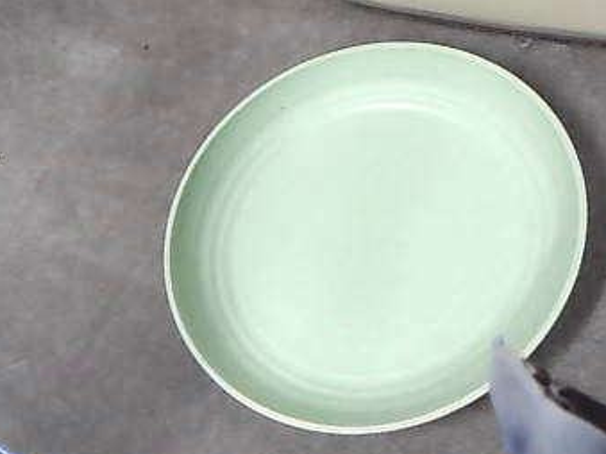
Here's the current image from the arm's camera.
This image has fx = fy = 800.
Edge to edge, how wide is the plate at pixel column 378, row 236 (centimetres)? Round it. 19 centimetres
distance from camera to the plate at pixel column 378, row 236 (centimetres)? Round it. 39 centimetres
